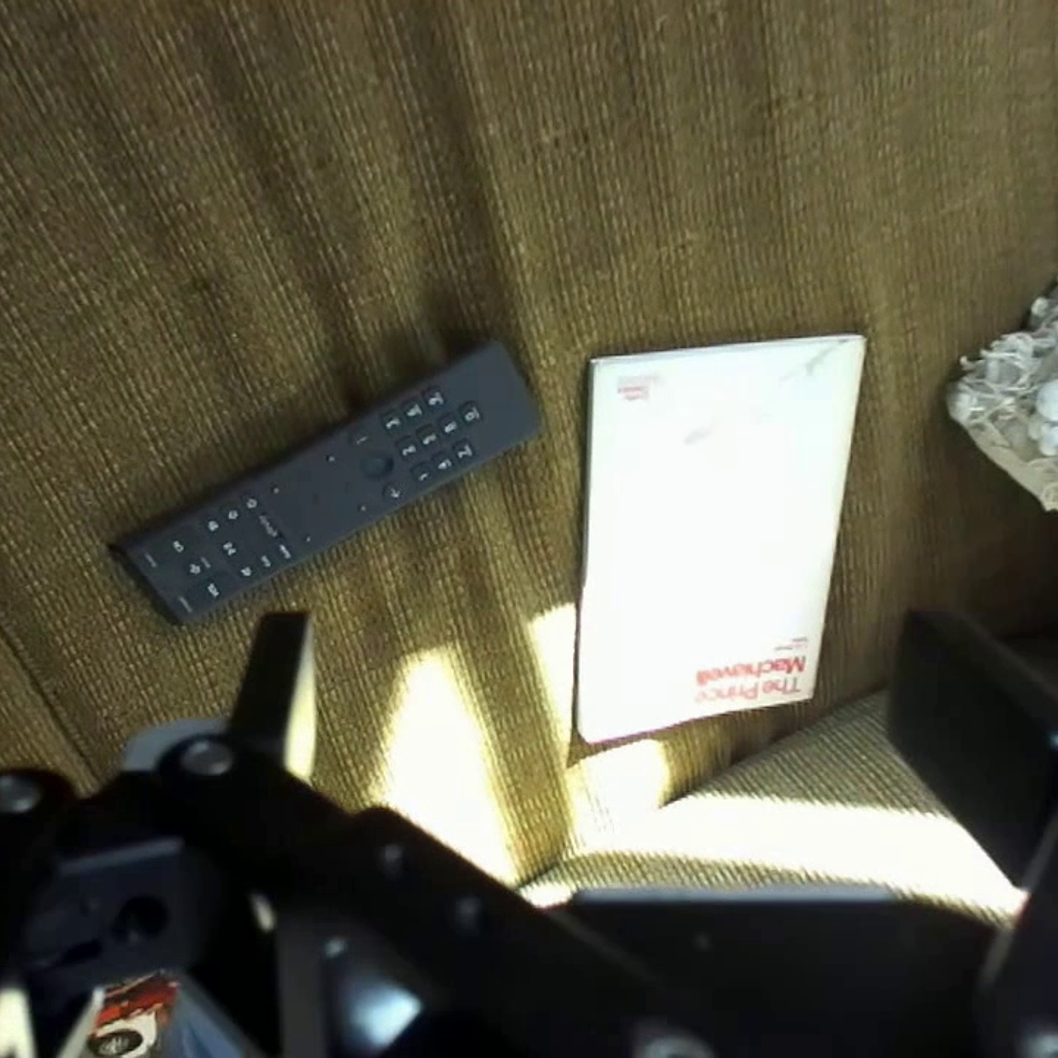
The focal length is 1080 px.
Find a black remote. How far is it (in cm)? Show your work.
Pixel: (334, 485)
Edge pixels: (143, 590), (527, 382)
Apparent size = √((527 - 143)² + (590 - 382)²) = 437 px
True size ≈ 17.3 cm
Depth = focal length · true size / apparent size = 1080 · 17.3 / 437 = 42.8 cm
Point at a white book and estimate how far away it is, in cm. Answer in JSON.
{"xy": [716, 545], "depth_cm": 49.4}
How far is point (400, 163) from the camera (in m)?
0.40
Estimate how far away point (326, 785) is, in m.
0.51
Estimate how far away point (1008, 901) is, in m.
0.44
